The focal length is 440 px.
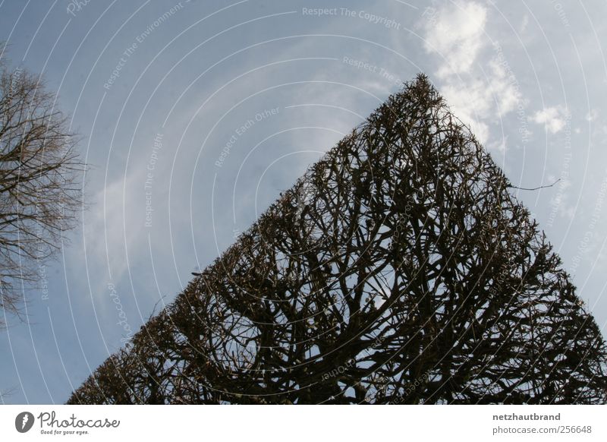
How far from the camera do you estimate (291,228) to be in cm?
744

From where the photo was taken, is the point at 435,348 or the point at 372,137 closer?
the point at 435,348

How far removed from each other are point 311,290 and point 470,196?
2.92 metres

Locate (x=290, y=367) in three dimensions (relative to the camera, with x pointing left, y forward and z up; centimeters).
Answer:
(19, 621, -206)

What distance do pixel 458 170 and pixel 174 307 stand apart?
5.86m

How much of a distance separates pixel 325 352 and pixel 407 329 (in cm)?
117

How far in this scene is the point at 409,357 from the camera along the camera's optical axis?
5.82 m

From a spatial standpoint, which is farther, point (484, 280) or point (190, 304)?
point (190, 304)

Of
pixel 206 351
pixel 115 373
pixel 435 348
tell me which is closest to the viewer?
pixel 435 348

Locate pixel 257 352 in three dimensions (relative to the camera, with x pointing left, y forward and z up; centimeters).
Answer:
(67, 643, -191)

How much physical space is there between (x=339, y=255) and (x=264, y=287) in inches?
50.7

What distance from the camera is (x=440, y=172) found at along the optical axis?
7250 mm

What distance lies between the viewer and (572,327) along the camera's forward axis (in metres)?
6.52

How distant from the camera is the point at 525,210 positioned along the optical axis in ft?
24.2

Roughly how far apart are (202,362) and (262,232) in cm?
233

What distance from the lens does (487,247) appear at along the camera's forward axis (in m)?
6.41

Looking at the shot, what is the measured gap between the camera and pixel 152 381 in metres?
7.81

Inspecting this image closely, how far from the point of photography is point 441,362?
5848mm

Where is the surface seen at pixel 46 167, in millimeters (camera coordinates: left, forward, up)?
(5811, 10016, 1210)

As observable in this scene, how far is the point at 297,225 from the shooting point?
24.4 ft

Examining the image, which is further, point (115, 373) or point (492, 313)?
point (115, 373)

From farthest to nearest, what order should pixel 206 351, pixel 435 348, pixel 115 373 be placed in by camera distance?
pixel 115 373 → pixel 206 351 → pixel 435 348

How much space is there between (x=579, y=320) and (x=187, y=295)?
21.4 feet
